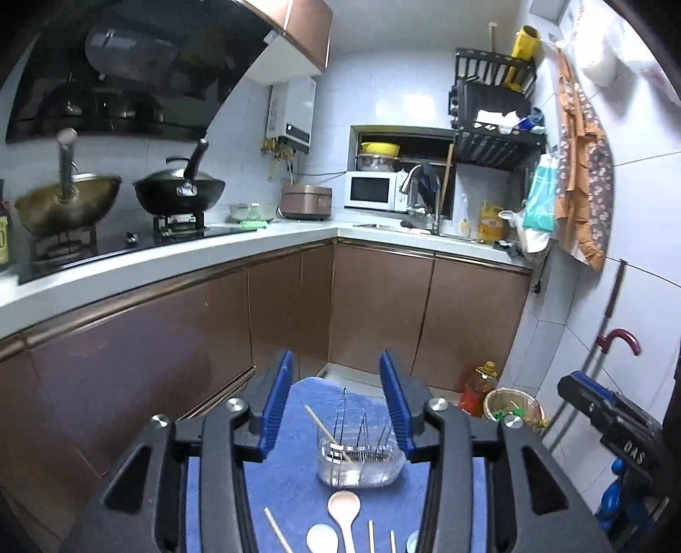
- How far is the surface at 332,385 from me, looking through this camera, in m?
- Around 0.633 m.
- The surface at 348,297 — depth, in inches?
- 48.9 in or so.
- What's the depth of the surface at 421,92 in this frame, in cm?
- Close to 129.8 cm.
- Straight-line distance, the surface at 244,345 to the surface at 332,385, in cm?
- Straight line: 27.1 cm.
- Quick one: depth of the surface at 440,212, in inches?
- Roughly 53.2 in.
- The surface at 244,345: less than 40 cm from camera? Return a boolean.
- false
